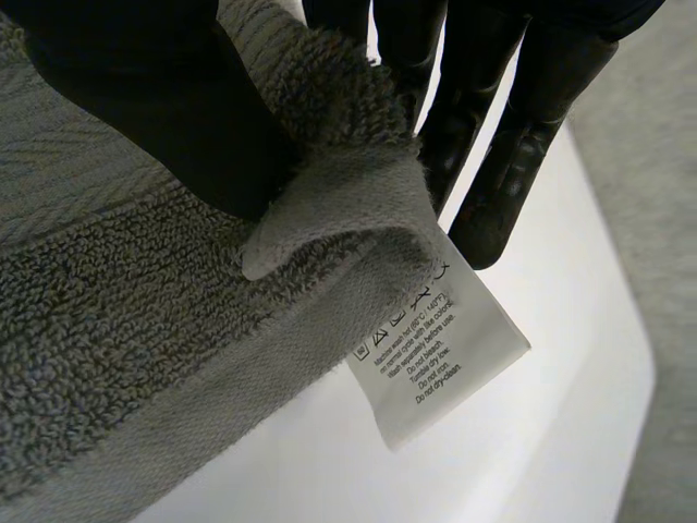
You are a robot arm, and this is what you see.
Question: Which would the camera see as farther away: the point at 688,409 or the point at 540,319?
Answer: the point at 688,409

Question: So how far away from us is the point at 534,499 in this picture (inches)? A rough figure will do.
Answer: 12 inches

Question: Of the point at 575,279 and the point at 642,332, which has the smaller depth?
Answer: the point at 575,279

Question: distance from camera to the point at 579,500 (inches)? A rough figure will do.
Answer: 14 inches

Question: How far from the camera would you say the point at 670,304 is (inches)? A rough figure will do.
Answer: 21 inches

